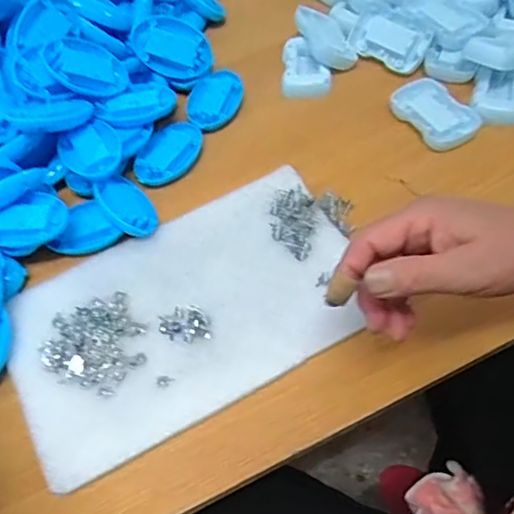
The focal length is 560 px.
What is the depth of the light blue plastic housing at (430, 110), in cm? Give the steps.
Edges: (402, 85), (465, 142)
Actual size ≈ 8.6 cm
Size in the image = √((465 - 402)² + (142 - 85)²) = 85 px
Depth = focal length · actual size / size in the image = 560 · 8.6 / 85 = 56.7 cm
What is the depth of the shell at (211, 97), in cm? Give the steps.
Edges: (214, 71), (214, 131)
Actual size ≈ 6.5 cm
Size in the image = 131 - 71 = 60 px
Depth = focal length · actual size / size in the image = 560 · 6.5 / 60 = 60.7 cm
